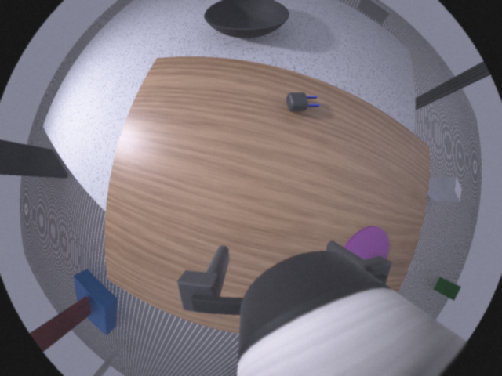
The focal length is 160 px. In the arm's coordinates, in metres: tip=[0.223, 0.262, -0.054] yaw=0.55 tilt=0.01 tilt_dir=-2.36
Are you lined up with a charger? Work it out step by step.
Charger: pixel (300, 102)
Going straight down, the gripper lands at: (273, 240)
Gap right in the picture ≈ 0.030 m
Gap up in the picture ≈ 0.168 m
Picture right, in the arm's axes = (cos(yaw), sin(yaw)) = (cos(0.55), sin(0.55)) = (0.853, 0.523)
Picture up, in the arm's axes = (-sin(yaw), cos(yaw)) = (-0.523, 0.853)
Move = gap right × picture right + gap up × picture up = 0.030 × (0.853, 0.523) + 0.168 × (-0.523, 0.853) = (-0.062, 0.159) m
Target = tip + move = (0.223, 0.262) + (-0.062, 0.159) = (0.161, 0.421) m
Length of the move = √((-0.062)² + 0.159²) = 0.171 m
Lined up (within 0.02 m)? 0.171 ≥ 0.02, so no
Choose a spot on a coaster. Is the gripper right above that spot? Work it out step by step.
Coaster: pixel (369, 243)
Going straight down, the gripper lands at: (273, 240)
Gap right in the picture ≈ 0.148 m
Gap up in the picture ≈ -0.017 m
Picture right, in the arm's axes = (cos(yaw), sin(yaw)) = (cos(0.55), sin(0.55)) = (0.853, 0.523)
Picture up, in the arm's axes = (-sin(yaw), cos(yaw)) = (-0.523, 0.853)
Move = gap right × picture right + gap up × picture up = 0.148 × (0.853, 0.523) + (-0.017) × (-0.523, 0.853) = (0.135, 0.063) m
Target = tip + move = (0.223, 0.262) + (0.135, 0.063) = (0.358, 0.325) m
Length of the move = √(0.135² + 0.063²) = 0.149 m
Lined up (within 0.02 m)? 0.149 ≥ 0.02, so no
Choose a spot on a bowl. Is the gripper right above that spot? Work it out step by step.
Bowl: pixel (246, 17)
Going straight down, the gripper lands at: (273, 240)
Gap right in the picture ≈ -0.036 m
Gap up in the picture ≈ 0.388 m
Picture right, in the arm's axes = (cos(yaw), sin(yaw)) = (cos(0.55), sin(0.55)) = (0.853, 0.523)
Picture up, in the arm's axes = (-sin(yaw), cos(yaw)) = (-0.523, 0.853)
Move = gap right × picture right + gap up × picture up = -0.036 × (0.853, 0.523) + 0.388 × (-0.523, 0.853) = (-0.234, 0.312) m
Target = tip + move = (0.223, 0.262) + (-0.234, 0.312) = (-0.011, 0.574) m
Length of the move = √((-0.234)² + 0.312²) = 0.390 m
Lined up (within 0.02 m)? 0.390 ≥ 0.02, so no
